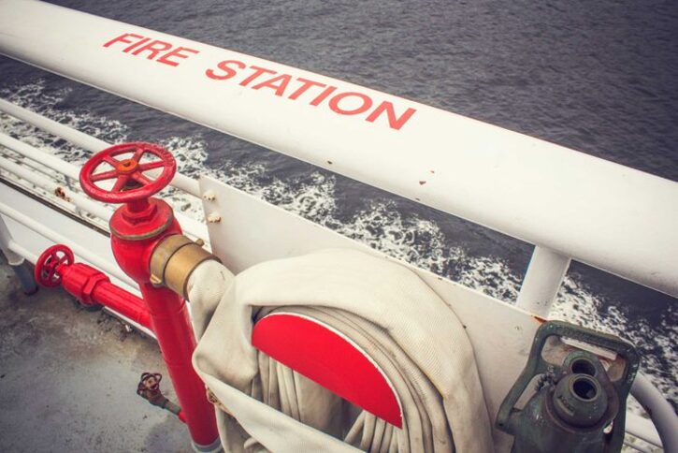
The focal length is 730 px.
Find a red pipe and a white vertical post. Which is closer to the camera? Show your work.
Red pipe: pixel (136, 263), depth ~ 127.8 cm
White vertical post: pixel (542, 281), depth ~ 107.2 cm
Comparison: 107.2 < 127.8
Answer: white vertical post
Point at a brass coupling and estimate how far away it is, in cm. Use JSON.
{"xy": [177, 262], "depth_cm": 123.6}
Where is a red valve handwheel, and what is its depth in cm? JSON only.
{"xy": [127, 172], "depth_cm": 122.7}
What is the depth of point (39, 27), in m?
1.40
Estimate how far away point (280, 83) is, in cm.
123.2
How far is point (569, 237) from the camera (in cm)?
96.6
